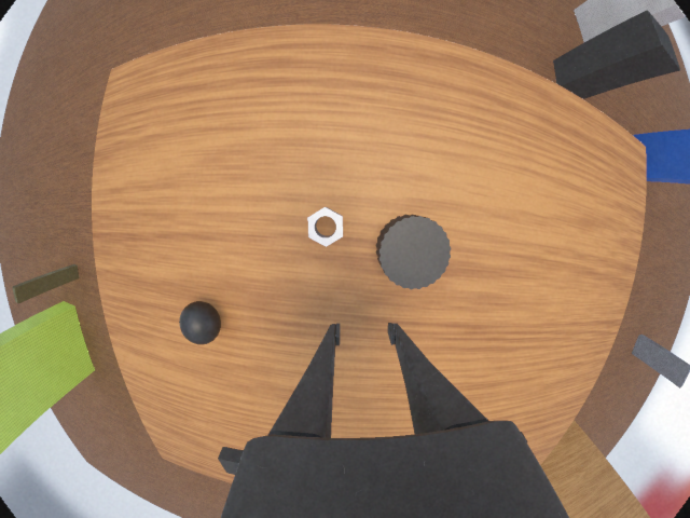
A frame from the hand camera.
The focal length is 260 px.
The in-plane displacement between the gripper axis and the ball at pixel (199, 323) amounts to 13.2 cm to the left and 2.4 cm down.
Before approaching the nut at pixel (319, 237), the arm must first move 3.0 cm to the left and 4.2 cm up.
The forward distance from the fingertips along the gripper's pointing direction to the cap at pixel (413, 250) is 4.8 cm.
